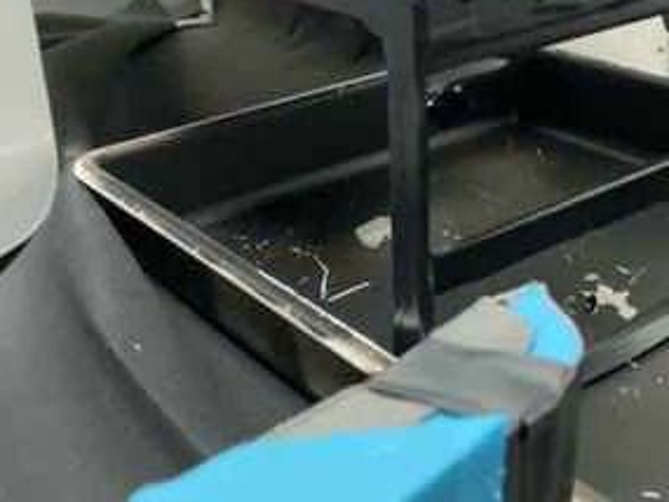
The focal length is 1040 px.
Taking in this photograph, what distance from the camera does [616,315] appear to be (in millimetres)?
411

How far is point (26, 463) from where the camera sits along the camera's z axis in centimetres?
34.8

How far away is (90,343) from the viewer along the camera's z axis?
0.381 metres

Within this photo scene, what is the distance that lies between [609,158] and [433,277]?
11.33 inches

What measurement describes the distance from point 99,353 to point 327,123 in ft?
0.682

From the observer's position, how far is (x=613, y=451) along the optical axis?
13.31 inches

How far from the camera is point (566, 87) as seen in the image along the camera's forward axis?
1.900ft

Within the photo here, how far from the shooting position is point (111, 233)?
42.6cm

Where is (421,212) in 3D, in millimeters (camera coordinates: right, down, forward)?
(24, -11, 288)

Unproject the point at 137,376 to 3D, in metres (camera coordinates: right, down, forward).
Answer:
(-0.062, 0.039, 0.338)

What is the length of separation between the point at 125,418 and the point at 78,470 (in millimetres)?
22

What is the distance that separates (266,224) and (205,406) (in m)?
0.180

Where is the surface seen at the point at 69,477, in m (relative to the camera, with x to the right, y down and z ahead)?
(-0.082, 0.071, 0.340)

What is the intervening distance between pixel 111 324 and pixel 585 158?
0.966 feet

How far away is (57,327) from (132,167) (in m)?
0.093

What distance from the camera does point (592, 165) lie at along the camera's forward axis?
55.1 cm

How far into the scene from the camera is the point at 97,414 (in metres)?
0.364

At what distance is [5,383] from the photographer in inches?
15.30
